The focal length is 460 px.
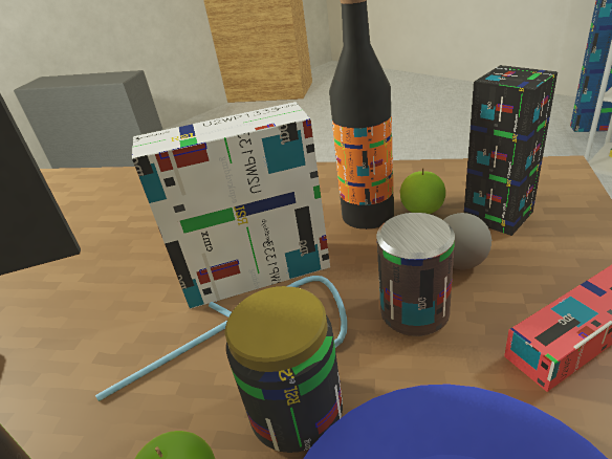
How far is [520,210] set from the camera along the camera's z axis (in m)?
0.58

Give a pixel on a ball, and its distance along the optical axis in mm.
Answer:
(468, 240), 506 mm

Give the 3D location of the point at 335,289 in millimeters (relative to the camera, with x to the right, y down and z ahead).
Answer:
(35, 70, 541)

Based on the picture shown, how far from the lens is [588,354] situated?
0.41 m

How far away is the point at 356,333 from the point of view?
0.49 meters

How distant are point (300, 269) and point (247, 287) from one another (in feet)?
0.22

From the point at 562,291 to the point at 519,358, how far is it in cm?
12.6

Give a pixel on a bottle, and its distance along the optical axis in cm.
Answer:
(362, 119), 55.2 cm

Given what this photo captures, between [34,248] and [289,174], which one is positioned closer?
[34,248]

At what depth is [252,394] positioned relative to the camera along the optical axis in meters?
0.35

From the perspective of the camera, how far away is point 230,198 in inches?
19.50

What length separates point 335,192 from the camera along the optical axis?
73.6cm

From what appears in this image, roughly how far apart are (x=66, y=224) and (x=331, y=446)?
0.953ft

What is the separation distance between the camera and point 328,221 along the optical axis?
67.1 cm

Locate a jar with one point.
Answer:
(285, 367)

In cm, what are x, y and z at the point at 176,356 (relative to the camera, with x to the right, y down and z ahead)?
(-13.6, 13.4, 49.7)

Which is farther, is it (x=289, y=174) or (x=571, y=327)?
(x=289, y=174)

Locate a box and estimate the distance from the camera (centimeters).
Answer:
[590,319], 41.3 centimeters

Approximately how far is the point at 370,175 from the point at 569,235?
0.26m

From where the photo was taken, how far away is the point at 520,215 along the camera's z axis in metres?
0.58
